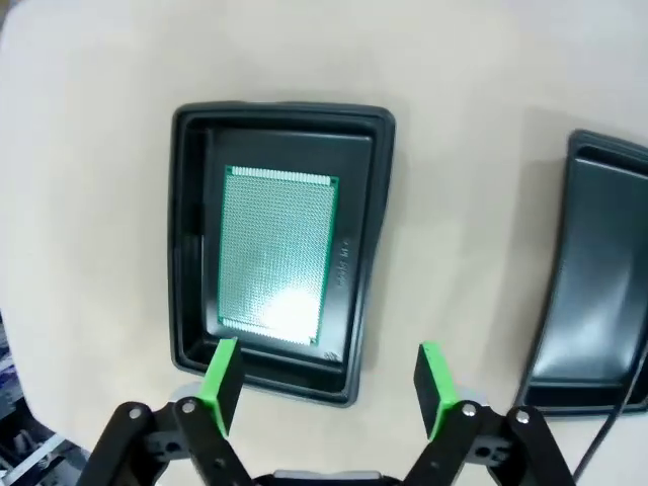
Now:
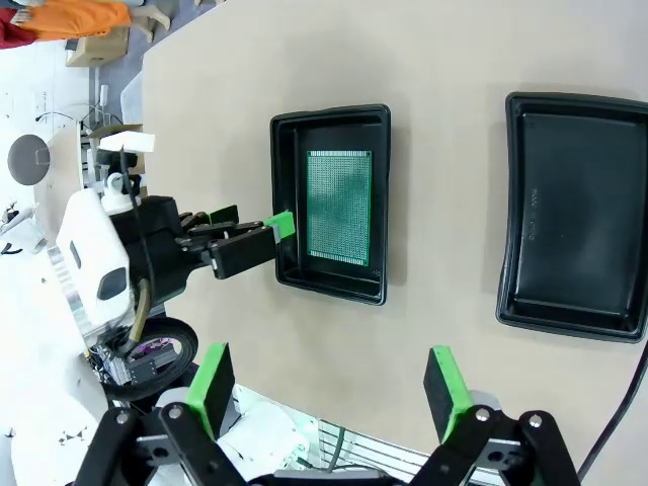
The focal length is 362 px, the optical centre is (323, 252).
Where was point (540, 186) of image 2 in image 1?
[572, 250]
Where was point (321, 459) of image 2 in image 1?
out of view
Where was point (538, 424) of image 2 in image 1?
on the gripper
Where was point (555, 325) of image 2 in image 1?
[574, 413]
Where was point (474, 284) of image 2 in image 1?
[471, 368]
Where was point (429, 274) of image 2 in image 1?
[410, 358]
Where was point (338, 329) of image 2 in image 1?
[265, 421]
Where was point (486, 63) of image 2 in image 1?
[525, 77]
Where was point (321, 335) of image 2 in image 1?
[239, 427]
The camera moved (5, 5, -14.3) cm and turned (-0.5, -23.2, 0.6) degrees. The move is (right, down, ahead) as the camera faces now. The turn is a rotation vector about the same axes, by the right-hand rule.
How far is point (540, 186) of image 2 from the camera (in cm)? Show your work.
Match in image 1: (572, 250)
Lens distortion: too large to triangulate
Depth ≈ 26.4 cm
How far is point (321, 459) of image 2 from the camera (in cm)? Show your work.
Match in image 1: out of view, so can't triangulate
Depth ≈ 68.3 cm
